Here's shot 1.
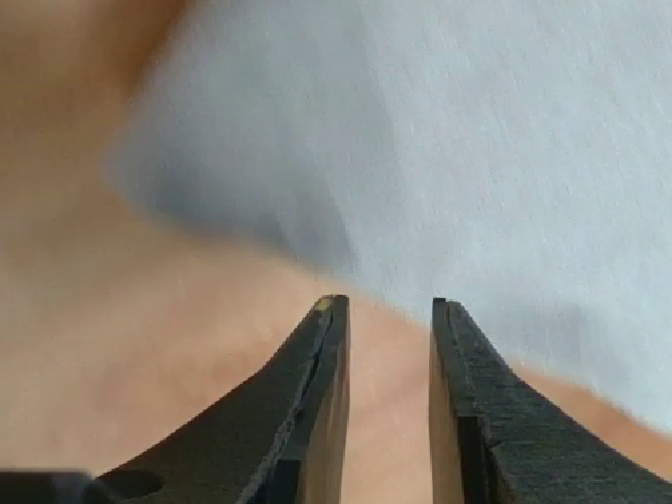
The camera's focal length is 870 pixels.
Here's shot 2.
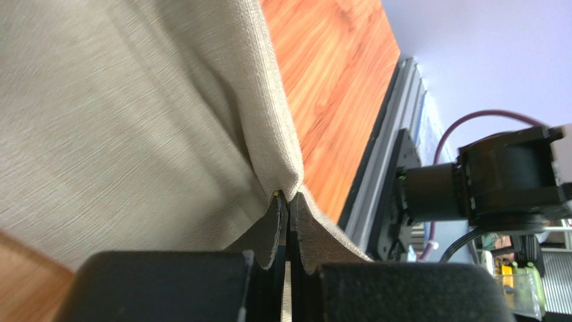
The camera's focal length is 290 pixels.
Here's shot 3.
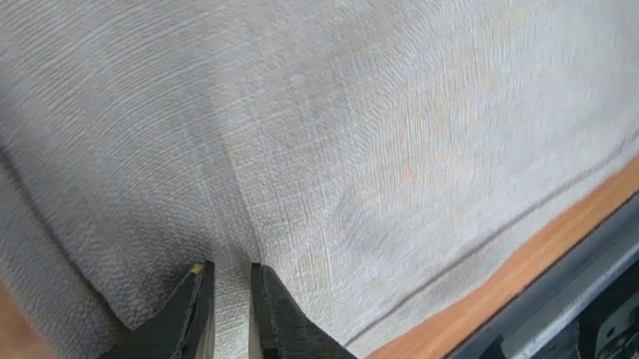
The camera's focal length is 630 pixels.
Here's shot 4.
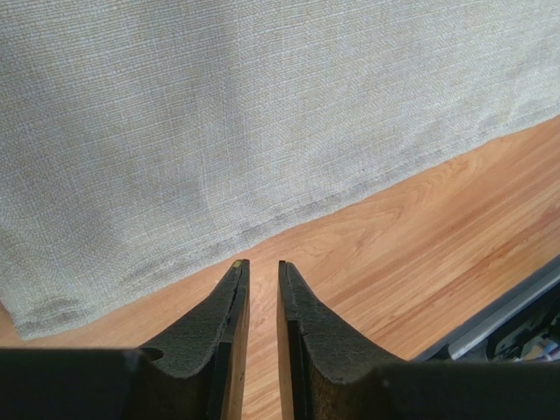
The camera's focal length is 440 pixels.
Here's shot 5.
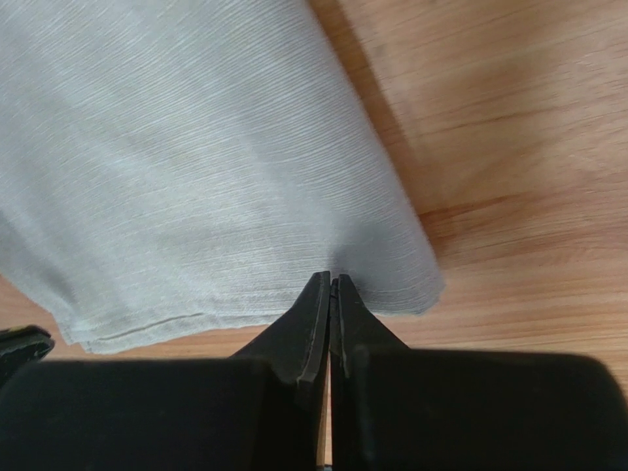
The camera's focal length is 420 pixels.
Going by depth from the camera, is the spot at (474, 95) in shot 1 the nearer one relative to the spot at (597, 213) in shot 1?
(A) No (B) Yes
B
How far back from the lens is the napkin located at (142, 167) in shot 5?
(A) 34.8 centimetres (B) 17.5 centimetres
B
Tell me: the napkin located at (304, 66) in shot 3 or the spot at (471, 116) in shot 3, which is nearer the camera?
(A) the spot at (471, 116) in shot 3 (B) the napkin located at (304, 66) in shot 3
B
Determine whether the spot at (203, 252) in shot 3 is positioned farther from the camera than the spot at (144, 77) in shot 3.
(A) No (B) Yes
B
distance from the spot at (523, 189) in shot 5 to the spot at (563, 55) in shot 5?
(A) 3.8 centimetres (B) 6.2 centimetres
A
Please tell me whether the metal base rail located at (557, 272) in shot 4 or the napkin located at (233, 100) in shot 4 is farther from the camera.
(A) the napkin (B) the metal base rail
B
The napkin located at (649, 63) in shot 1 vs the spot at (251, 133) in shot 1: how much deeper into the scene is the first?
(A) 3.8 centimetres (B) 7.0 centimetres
A
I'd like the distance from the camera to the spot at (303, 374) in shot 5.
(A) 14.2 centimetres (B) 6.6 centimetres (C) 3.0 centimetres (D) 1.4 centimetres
B
